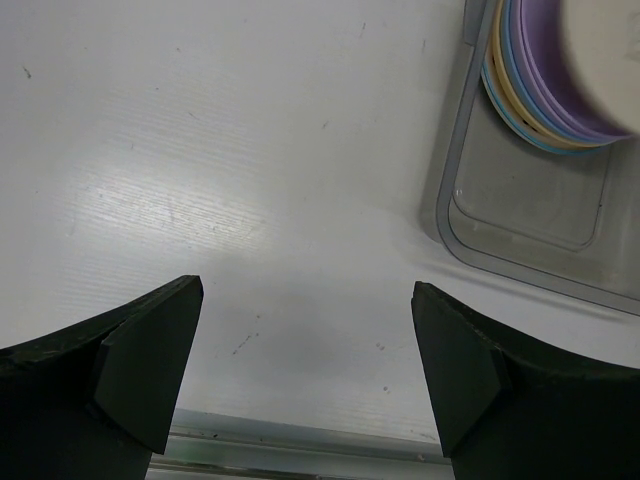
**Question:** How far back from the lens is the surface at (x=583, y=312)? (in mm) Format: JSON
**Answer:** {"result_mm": 427}

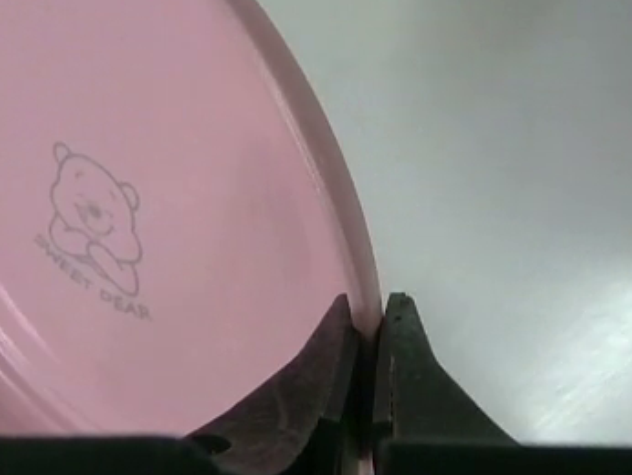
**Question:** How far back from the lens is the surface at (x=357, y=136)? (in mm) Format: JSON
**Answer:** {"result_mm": 425}

